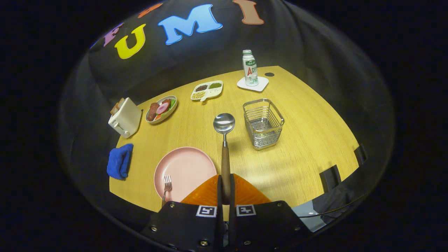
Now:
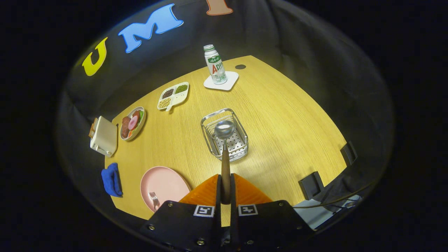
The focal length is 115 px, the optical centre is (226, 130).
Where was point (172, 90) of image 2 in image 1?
[206, 86]
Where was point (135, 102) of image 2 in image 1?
[166, 92]
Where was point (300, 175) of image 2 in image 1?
[321, 168]
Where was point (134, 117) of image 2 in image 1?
[164, 103]
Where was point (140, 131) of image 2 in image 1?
[169, 116]
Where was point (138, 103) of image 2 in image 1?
[169, 93]
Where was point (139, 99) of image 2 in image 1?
[171, 90]
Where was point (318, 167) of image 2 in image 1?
[336, 163]
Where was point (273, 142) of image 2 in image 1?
[299, 136]
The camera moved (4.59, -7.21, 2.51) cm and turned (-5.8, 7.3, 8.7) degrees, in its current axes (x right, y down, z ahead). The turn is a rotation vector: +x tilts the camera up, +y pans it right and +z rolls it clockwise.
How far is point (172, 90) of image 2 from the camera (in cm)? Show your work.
In image 1: (206, 86)
Lens distortion: too large to triangulate
Estimated depth ≈ 48.3 cm
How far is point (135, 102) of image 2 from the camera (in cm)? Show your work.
In image 1: (166, 92)
Lens distortion: too large to triangulate
Estimated depth ≈ 57.3 cm
